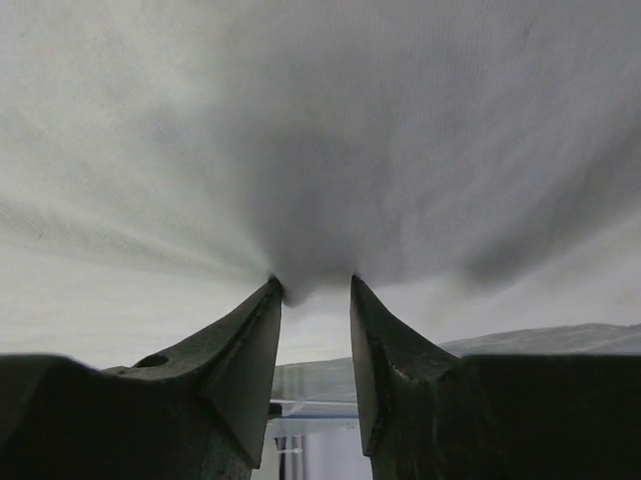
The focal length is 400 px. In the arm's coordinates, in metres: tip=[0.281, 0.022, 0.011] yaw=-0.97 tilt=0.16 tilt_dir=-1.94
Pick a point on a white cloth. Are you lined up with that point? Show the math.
White cloth: at (439, 149)
Going straight down, the gripper lands at: (314, 282)
Error right in the image ≈ 0.033 m
Error up in the image ≈ 0.068 m
Image right, in the arm's axes = (cos(yaw), sin(yaw)) = (cos(-0.97), sin(-0.97)) = (0.565, -0.825)
Image up, in the arm's axes = (-sin(yaw), cos(yaw)) = (0.825, 0.565)
Move = error right × image right + error up × image up = 0.033 × (0.565, -0.825) + 0.068 × (0.825, 0.565) = (0.075, 0.011) m
Goal = tip + move = (0.281, 0.022) + (0.075, 0.011) = (0.356, 0.033) m
Distance to move = √(0.075² + 0.011²) = 0.076 m
Lined up (within 0.02 m)? 0.076 ≥ 0.02, so no
